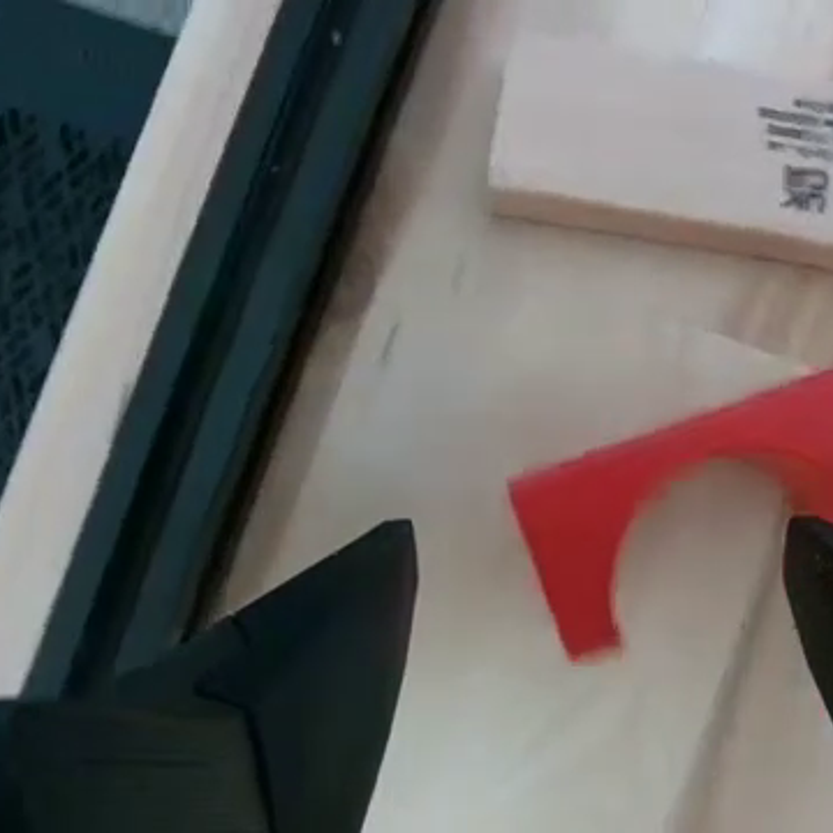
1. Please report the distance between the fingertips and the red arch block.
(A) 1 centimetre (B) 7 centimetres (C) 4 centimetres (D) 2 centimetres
(C)
